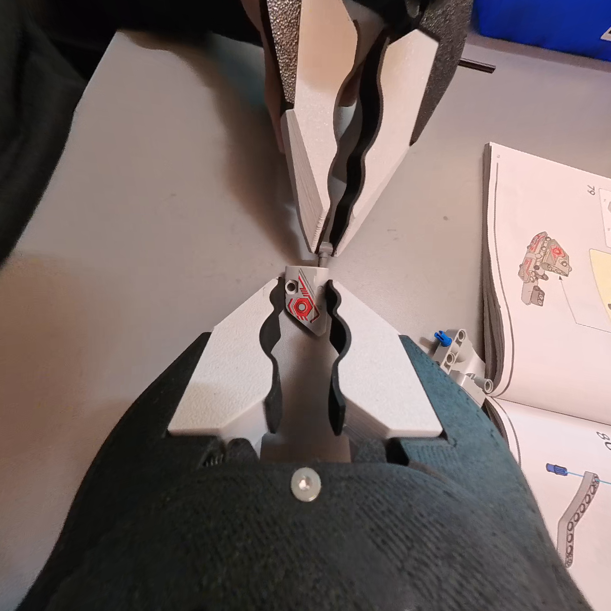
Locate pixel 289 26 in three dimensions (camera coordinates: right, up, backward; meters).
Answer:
(-0.006, 0.106, -0.098)

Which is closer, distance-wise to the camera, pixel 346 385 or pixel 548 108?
pixel 346 385

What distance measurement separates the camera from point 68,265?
0.14 meters

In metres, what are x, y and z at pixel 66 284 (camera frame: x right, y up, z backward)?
(-0.131, 0.011, -0.140)

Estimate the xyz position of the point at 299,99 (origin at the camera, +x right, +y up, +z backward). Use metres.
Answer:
(-0.002, 0.086, -0.107)

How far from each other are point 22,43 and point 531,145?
367 mm

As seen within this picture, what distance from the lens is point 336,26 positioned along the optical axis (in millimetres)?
102

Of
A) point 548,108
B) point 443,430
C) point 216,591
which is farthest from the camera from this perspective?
point 548,108

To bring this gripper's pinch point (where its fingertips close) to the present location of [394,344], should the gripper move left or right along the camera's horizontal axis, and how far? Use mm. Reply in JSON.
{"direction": "right", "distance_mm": 31}

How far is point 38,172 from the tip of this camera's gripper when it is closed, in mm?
172

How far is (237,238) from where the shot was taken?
16.0cm

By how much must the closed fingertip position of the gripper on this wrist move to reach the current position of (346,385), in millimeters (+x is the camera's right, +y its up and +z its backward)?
(12, -37, 79)

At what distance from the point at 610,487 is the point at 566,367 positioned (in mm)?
58

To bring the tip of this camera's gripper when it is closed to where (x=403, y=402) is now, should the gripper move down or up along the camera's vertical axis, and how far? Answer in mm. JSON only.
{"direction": "down", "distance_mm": 41}

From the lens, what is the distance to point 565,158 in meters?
0.21

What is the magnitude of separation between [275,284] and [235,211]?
7.1 centimetres

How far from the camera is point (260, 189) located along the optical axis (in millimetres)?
172

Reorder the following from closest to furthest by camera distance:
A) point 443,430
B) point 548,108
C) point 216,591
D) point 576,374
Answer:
1. point 216,591
2. point 443,430
3. point 576,374
4. point 548,108

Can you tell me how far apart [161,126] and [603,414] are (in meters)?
0.33

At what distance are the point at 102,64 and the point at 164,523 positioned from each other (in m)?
0.28

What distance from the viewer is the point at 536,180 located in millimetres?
199

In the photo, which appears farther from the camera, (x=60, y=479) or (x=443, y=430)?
(x=60, y=479)

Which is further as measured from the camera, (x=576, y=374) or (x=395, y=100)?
(x=576, y=374)

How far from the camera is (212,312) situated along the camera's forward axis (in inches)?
5.74

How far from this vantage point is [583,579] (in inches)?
4.82

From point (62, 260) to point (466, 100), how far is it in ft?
1.05

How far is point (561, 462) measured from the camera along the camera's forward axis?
0.13 m
